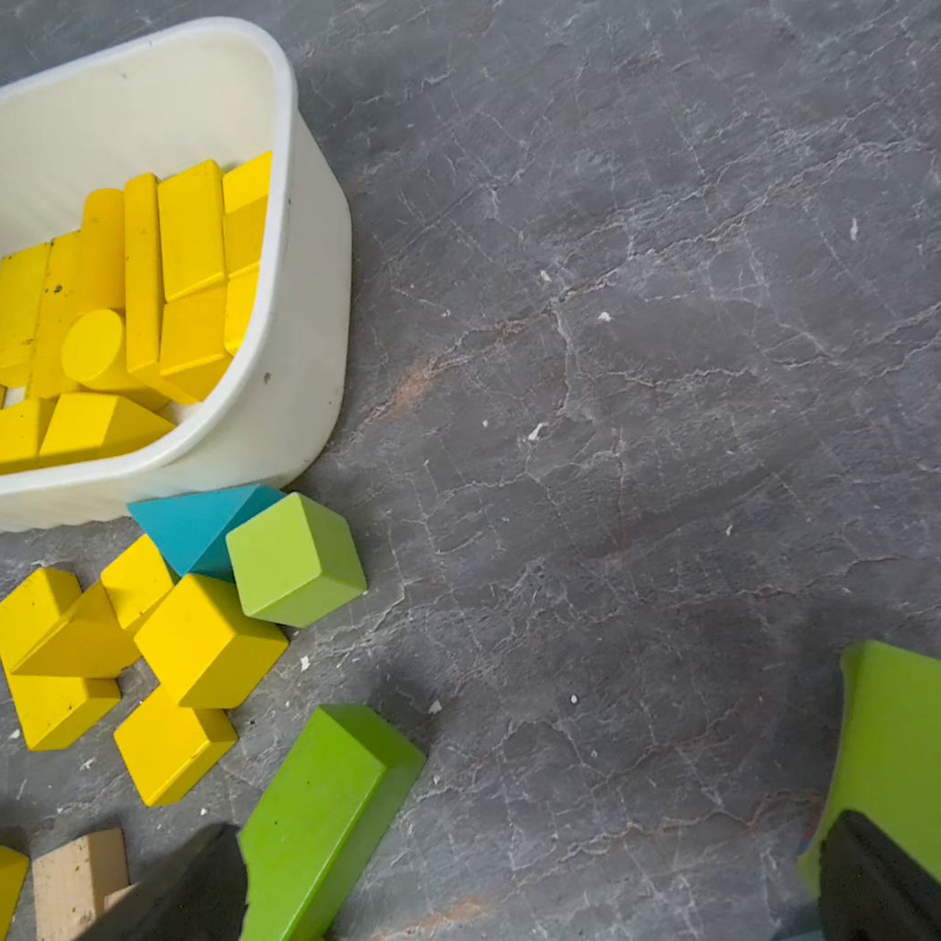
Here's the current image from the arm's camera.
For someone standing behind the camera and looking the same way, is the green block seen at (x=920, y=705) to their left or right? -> right
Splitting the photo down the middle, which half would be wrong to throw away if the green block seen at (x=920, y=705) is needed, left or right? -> right
